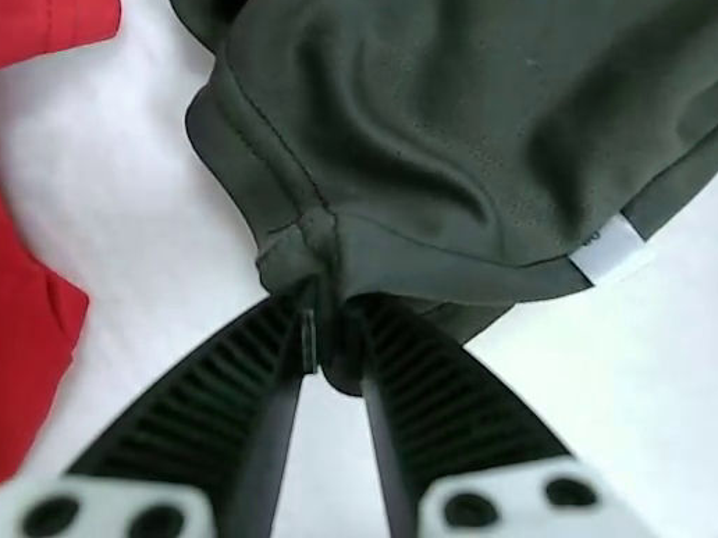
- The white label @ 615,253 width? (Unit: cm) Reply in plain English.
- The real width of the white label @ 615,253 is roughly 1.7 cm.
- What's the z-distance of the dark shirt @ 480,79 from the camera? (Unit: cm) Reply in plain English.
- The distance between the lens and the dark shirt @ 480,79 is 15.4 cm.
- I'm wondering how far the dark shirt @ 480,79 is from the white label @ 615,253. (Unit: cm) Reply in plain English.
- The real-world distance between the white label @ 615,253 and the dark shirt @ 480,79 is approximately 5.8 cm.
